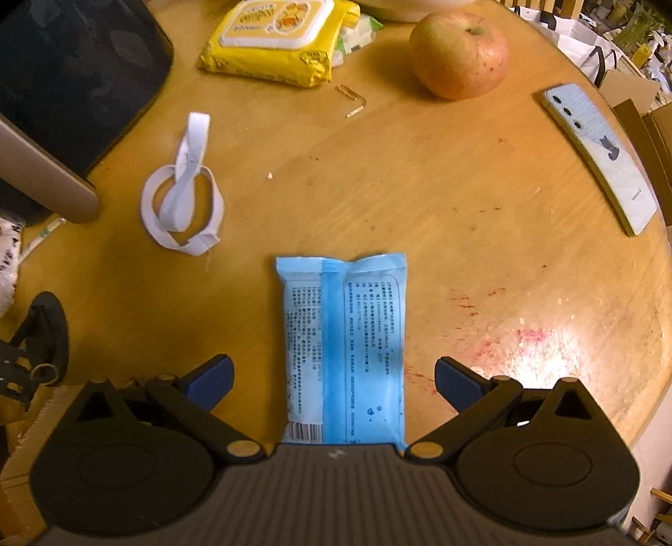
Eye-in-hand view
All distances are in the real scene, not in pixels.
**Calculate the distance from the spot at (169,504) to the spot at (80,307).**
roughly 10.0 in

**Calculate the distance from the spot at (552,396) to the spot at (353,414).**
roughly 4.4 in

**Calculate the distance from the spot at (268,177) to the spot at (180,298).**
roughly 4.1 in

